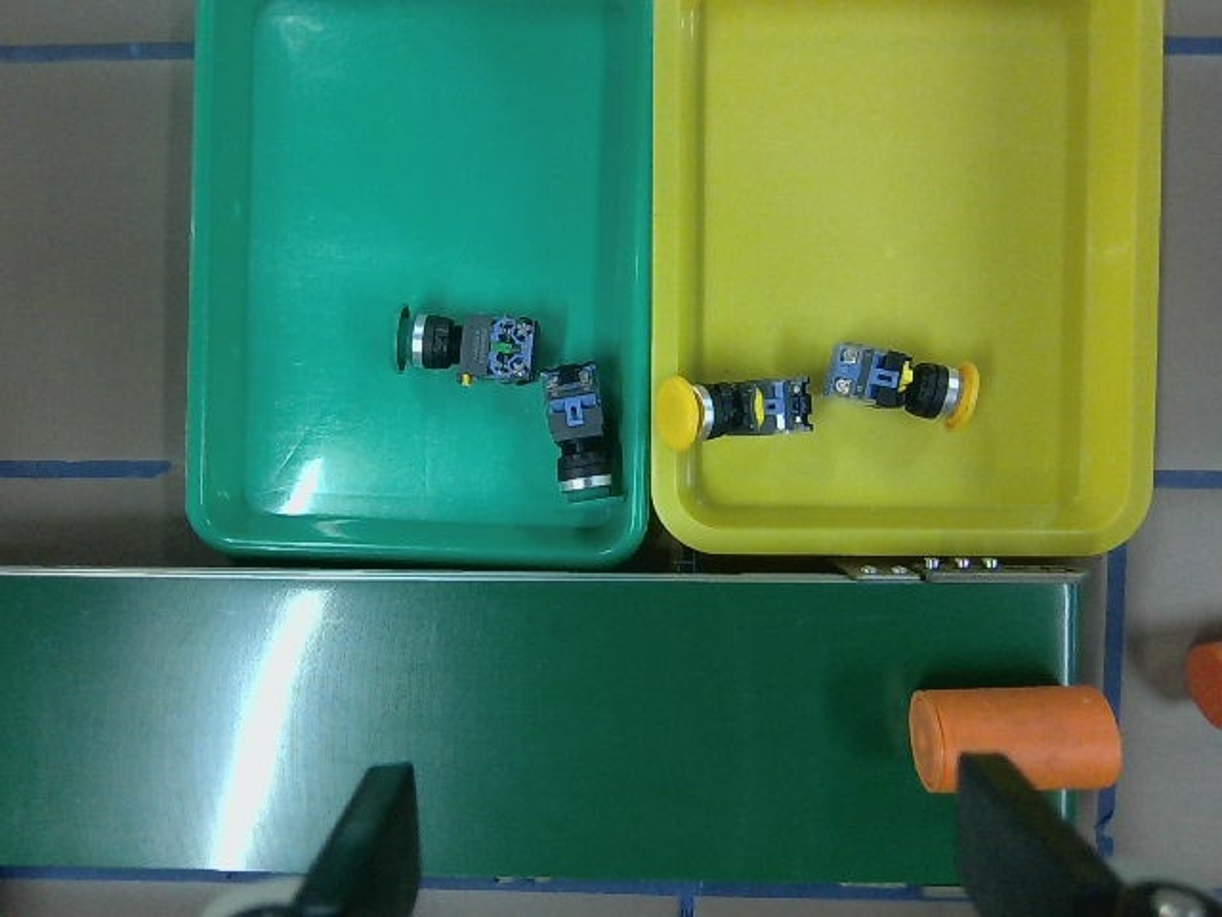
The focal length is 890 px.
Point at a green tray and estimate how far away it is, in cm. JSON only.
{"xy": [440, 157], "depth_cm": 49.7}
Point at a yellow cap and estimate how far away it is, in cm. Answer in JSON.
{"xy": [676, 409], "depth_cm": 44.8}
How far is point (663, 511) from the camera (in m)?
0.47
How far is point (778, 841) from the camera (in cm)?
43.7
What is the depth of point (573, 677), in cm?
43.8
